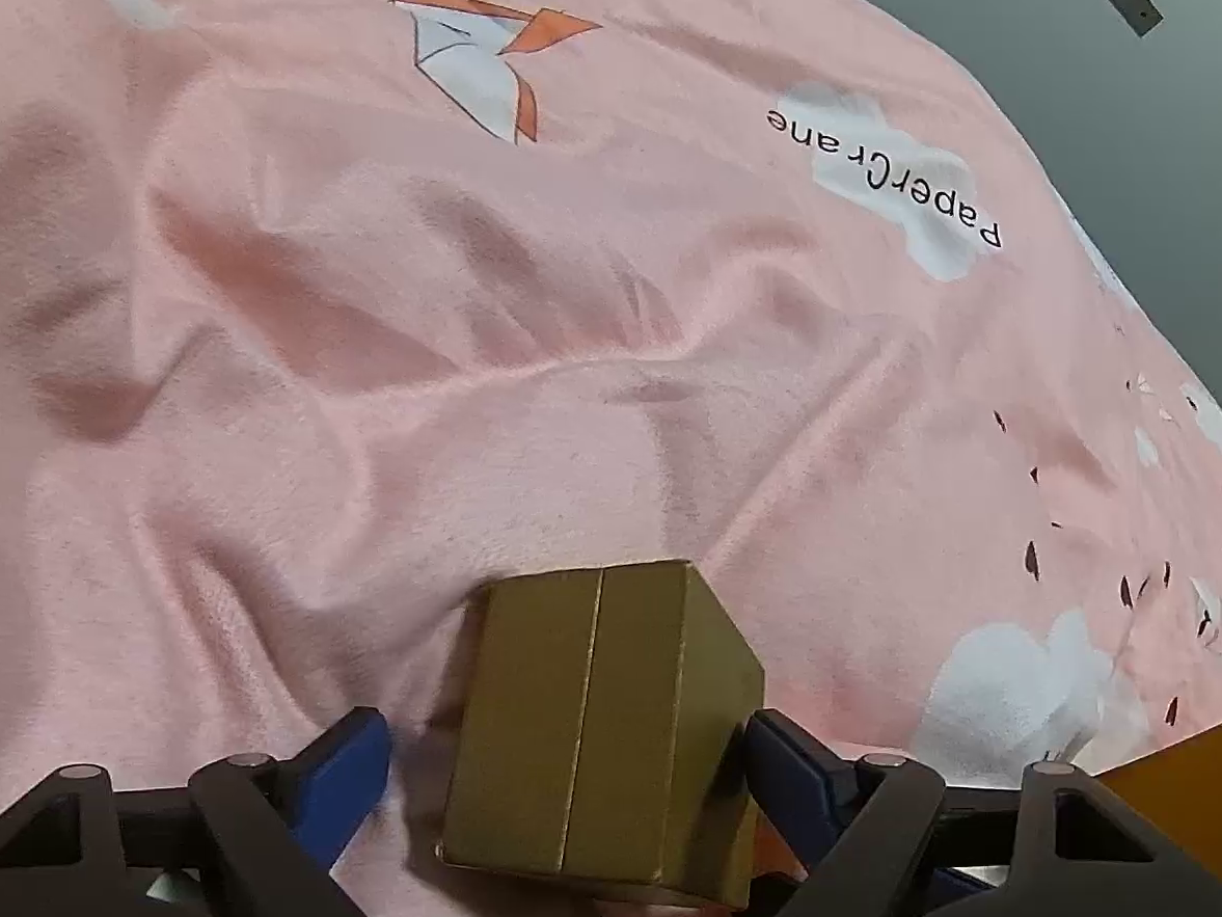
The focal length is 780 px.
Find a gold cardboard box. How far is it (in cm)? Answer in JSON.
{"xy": [600, 732], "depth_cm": 11.9}
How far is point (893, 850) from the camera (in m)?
0.076
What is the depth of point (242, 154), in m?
0.153
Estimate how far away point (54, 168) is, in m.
0.089
